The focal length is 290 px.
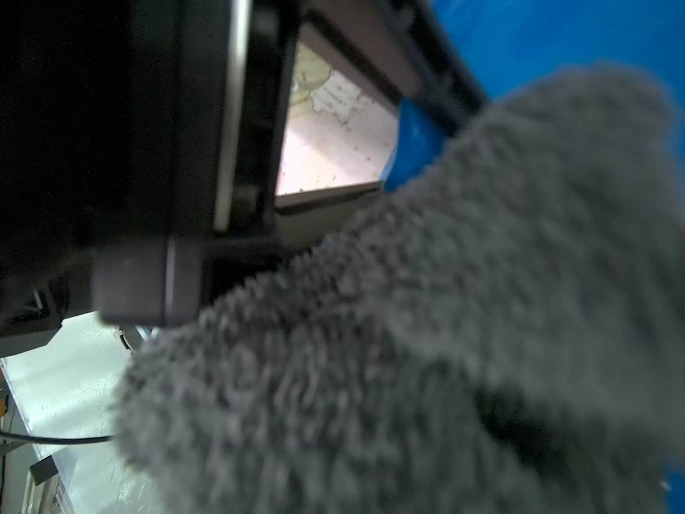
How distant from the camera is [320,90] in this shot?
0.144 meters

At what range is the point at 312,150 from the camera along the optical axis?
150 millimetres

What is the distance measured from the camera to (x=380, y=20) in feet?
0.180

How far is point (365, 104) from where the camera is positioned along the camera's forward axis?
135mm

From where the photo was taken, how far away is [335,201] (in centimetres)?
8.2
